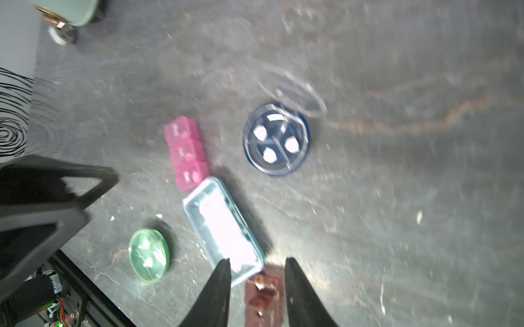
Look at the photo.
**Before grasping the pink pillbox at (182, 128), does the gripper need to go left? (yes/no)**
yes

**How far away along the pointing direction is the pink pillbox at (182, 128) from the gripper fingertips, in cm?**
16.9cm along the approach axis.

